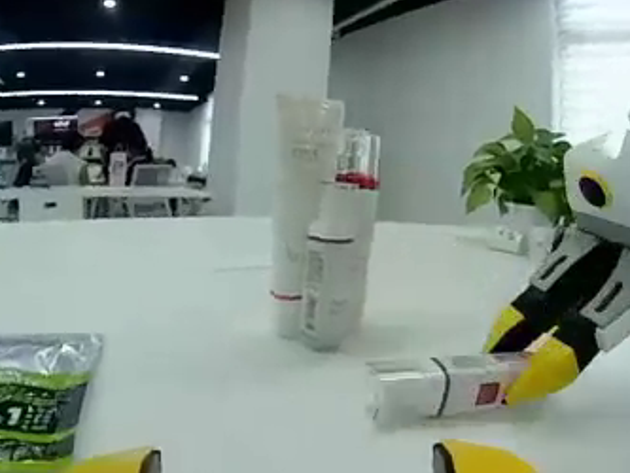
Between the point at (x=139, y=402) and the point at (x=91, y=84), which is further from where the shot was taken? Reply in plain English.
The more distant is the point at (x=91, y=84).
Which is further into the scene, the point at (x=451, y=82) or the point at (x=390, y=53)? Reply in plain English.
Looks like the point at (x=390, y=53).
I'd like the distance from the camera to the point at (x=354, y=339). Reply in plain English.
Maybe 0.31m.
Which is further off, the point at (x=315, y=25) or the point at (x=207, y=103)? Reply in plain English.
the point at (x=207, y=103)
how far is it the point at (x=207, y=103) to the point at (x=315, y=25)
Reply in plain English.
They're about 2.75m apart.
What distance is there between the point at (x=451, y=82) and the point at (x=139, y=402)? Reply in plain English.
Around 3.00m, point to point.
